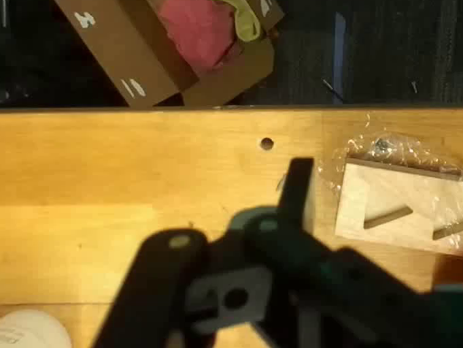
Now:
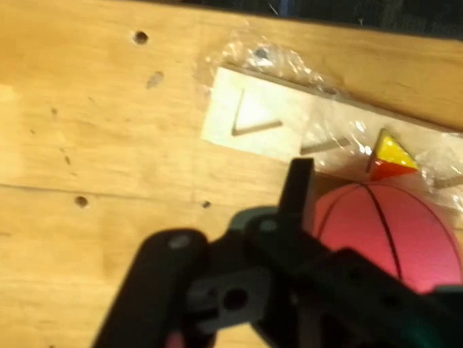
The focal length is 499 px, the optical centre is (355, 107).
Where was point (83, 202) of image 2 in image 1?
hidden
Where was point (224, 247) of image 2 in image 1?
on the gripper
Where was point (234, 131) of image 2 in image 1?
[365, 224]
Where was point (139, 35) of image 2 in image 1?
[264, 141]
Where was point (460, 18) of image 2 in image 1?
out of view
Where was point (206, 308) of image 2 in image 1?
on the gripper
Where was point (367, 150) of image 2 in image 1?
out of view
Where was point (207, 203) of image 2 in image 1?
hidden
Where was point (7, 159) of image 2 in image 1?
hidden
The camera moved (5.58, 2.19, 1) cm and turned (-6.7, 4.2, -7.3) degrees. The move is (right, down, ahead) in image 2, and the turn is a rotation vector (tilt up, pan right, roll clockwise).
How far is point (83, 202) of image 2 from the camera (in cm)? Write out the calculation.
Match in image 1: hidden, so can't triangulate
Estimated depth ~ 36.4 cm
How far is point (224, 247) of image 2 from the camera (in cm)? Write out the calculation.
Match in image 1: it moves with the camera, so can't triangulate
Estimated depth ~ 11.4 cm
